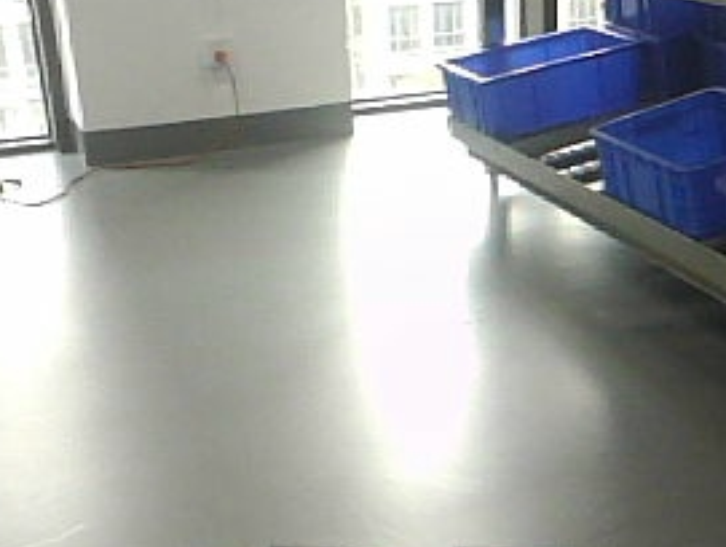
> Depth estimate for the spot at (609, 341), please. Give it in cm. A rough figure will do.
Approximately 248 cm.
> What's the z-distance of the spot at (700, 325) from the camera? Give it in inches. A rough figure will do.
99 in, roughly.
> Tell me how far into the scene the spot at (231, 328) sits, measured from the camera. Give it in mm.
About 2659 mm.
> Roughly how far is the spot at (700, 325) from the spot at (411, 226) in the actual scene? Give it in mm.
Estimated: 865 mm.
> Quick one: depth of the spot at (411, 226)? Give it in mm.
It's about 3168 mm away.
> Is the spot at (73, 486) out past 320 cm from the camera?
No
